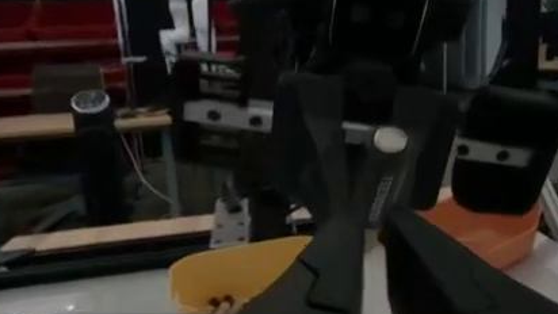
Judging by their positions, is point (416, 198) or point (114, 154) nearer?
point (416, 198)

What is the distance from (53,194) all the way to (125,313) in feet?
10.362

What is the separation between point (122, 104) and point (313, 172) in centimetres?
354.2

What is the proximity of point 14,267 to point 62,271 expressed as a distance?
71 mm

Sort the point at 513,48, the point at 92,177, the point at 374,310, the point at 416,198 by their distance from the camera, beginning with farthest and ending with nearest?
the point at 92,177 > the point at 513,48 > the point at 374,310 > the point at 416,198

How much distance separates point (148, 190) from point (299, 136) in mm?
3179

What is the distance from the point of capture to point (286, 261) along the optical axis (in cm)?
47.8

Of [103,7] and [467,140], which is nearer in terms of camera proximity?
[467,140]

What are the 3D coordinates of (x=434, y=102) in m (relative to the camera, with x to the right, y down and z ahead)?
(0.069, -0.024, 0.187)

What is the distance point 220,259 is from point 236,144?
0.268 meters

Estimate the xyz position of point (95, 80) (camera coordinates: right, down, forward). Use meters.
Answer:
(-1.322, -0.560, 3.347)

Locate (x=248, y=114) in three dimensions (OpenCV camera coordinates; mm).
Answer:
(-14, -21, 217)

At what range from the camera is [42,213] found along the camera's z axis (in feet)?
10.904

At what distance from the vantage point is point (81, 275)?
0.577 metres

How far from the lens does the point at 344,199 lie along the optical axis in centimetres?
15.1

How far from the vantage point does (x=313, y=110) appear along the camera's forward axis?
0.614ft

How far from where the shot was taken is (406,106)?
0.190m

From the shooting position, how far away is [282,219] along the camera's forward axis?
0.598m

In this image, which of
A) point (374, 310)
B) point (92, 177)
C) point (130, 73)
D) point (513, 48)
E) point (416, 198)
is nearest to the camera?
point (416, 198)

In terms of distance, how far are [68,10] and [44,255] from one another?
3.373 meters

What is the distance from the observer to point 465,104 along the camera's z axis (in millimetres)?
195

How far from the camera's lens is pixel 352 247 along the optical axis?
0.256 feet

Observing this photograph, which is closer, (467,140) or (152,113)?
(467,140)
